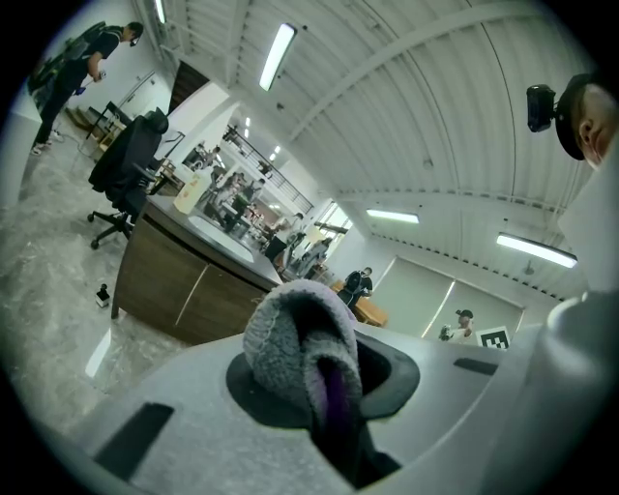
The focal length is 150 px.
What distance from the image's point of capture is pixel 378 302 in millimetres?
3872

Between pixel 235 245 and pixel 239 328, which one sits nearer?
pixel 239 328

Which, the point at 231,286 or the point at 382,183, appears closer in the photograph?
the point at 231,286

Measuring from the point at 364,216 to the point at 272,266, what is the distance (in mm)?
3872

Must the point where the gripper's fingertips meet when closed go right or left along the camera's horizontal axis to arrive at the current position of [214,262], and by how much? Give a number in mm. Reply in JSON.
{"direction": "left", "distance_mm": 502}

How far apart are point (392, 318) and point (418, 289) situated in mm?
1021

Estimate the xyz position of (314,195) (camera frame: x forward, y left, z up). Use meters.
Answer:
(5.862, 0.032, 2.172)

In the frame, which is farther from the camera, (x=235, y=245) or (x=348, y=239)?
(x=348, y=239)

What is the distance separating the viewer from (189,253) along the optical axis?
0.553m

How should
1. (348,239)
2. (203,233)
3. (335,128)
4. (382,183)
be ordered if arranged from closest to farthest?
(203,233)
(335,128)
(382,183)
(348,239)

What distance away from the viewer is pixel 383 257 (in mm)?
4353

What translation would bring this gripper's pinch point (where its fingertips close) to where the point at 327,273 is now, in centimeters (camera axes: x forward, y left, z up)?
(483.9, -39.6, -80.7)

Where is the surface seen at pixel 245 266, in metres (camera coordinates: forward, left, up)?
(0.699, 0.358, -0.093)

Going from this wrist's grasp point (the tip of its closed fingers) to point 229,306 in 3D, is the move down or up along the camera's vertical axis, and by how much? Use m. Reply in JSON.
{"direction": "down", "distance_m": 0.276}

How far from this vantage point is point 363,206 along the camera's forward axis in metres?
3.835

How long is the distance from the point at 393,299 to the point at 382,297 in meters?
0.319

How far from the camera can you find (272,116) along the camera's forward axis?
253.9cm

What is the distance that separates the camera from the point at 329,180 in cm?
369.2

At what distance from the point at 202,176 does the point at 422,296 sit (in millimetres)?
4426

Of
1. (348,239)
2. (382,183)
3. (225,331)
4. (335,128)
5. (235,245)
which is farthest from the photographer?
(348,239)

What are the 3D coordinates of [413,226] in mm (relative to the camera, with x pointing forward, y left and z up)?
(3021, -2273, 498)

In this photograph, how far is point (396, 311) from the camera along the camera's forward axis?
11.167 ft

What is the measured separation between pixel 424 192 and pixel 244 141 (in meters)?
7.231

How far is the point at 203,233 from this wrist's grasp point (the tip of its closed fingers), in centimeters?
76.0

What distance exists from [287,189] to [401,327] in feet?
19.898

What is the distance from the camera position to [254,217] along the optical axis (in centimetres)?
486.2

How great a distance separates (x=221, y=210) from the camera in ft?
8.673
